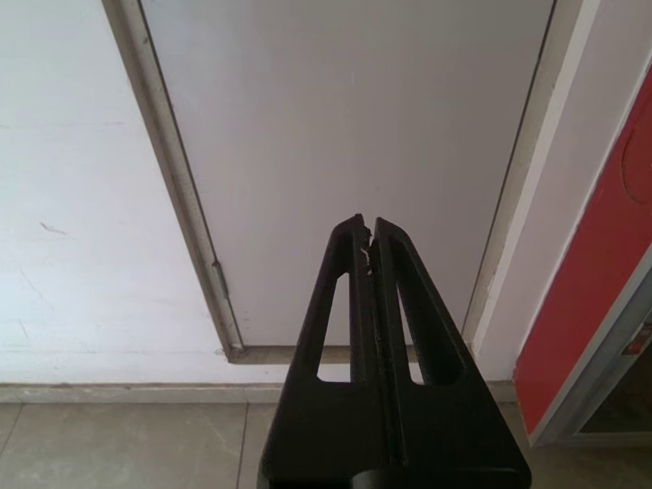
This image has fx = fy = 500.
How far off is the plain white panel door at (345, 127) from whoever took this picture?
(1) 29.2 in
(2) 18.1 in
(1)
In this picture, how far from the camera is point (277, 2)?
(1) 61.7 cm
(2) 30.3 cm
(1)
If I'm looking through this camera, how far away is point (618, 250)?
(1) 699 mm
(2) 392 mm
(1)
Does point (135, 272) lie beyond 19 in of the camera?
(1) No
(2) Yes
(2)
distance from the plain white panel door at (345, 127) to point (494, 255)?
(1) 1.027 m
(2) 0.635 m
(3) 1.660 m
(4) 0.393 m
(4)
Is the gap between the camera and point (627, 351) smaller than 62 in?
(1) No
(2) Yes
(2)
